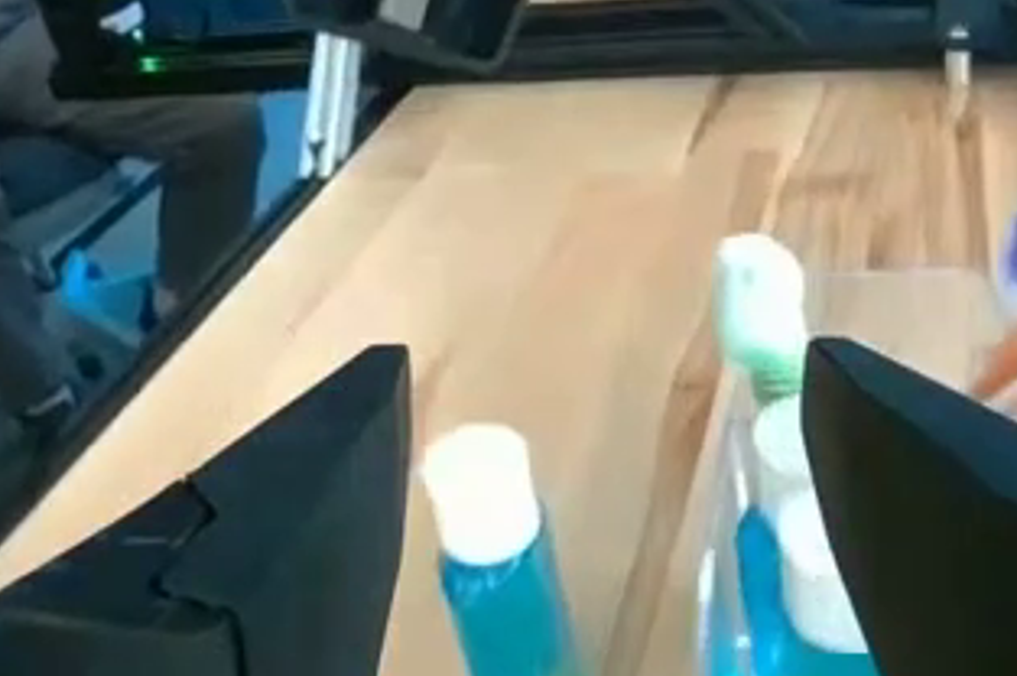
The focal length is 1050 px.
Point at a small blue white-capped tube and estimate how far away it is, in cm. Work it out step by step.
Pixel: (498, 576)
Opposite edges: (452, 612), (559, 587)
Span in the image = √((559 - 452)² + (612 - 587)²) = 110 px
Real span ≈ 2.5 cm
Depth = focal length × real span / span in the image = 1050 × 2.5 / 110 = 23.9 cm
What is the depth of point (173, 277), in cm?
168.4
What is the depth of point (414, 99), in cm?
61.4
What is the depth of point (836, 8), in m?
0.563
